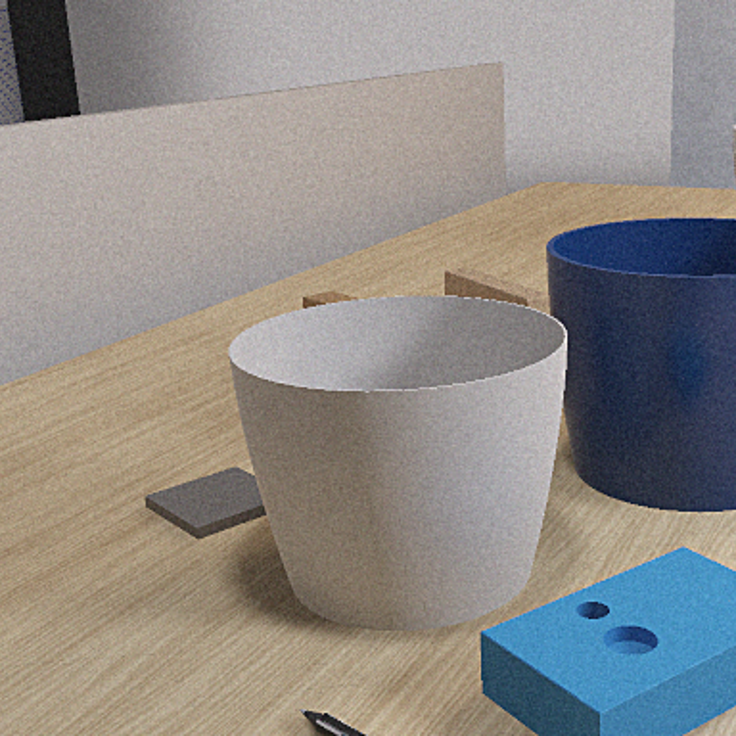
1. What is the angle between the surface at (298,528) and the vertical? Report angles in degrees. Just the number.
11
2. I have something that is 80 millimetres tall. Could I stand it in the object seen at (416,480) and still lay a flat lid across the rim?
Yes
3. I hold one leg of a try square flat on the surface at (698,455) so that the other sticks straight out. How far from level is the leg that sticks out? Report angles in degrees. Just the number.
9
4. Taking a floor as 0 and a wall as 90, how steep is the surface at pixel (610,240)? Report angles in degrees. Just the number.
88
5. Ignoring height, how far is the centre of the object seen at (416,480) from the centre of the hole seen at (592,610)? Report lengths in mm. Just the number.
125
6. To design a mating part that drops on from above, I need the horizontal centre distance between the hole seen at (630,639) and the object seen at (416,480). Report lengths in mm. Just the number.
151
